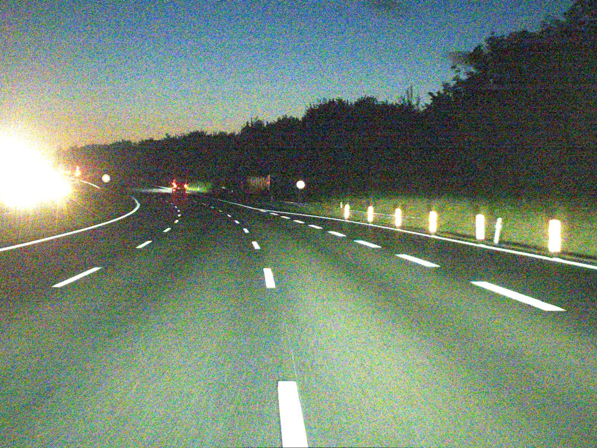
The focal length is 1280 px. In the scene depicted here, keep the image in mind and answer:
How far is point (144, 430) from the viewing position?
8572 millimetres

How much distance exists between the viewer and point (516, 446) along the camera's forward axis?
8.07 meters

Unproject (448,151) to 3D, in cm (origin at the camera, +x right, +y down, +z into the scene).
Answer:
(816, -390, 6951)

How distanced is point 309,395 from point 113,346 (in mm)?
3913

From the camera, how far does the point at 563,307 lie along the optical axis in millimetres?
18586

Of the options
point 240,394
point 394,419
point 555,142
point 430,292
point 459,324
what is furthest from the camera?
point 555,142

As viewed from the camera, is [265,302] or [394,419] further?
[265,302]

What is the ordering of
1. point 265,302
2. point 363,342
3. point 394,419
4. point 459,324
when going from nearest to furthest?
point 394,419
point 363,342
point 459,324
point 265,302

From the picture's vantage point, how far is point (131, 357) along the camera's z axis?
40.9ft

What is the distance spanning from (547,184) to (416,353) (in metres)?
41.6

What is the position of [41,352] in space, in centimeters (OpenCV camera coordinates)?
(-256, 127, 1277)

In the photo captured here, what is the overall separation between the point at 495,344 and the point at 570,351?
79 centimetres

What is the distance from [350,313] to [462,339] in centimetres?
350

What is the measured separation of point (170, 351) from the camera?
12974 mm

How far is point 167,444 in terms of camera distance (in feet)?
26.3

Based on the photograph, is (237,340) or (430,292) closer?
(237,340)

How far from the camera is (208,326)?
51.1ft

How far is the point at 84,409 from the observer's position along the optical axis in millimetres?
9362

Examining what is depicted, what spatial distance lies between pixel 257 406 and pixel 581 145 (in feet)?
144

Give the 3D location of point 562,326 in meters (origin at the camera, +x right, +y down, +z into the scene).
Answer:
(3.29, 1.26, 15.88)

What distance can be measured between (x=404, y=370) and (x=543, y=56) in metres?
64.4

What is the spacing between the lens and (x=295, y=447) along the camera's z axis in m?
8.03

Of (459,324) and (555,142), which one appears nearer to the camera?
(459,324)
